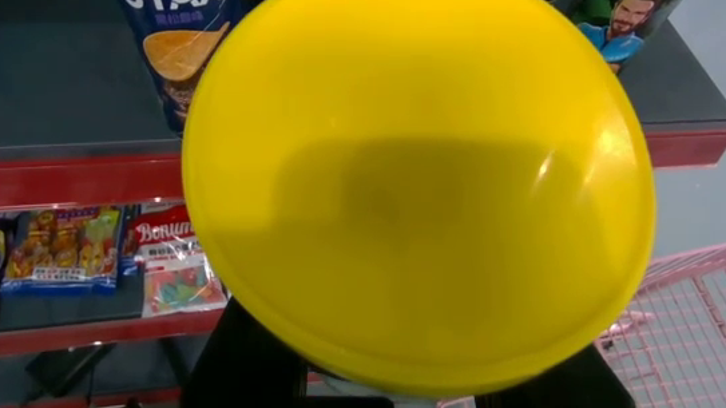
Between the spot at (134, 288) and the spot at (126, 127), the one that comes first in depth is the spot at (126, 127).
Along the camera's viewing axis, the spot at (174, 92) is 11.0 inches out.
Of the spot at (682, 119) and the spot at (707, 277), nearest the camera position is the spot at (682, 119).
The depth at the spot at (64, 67) is 14.0 inches.
The spot at (707, 277) and the spot at (134, 288) sit about 37.4 inches from each other.
